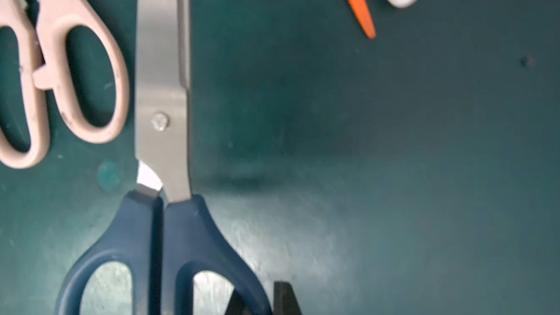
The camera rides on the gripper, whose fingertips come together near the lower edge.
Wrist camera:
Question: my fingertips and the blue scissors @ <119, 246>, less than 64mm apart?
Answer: Yep

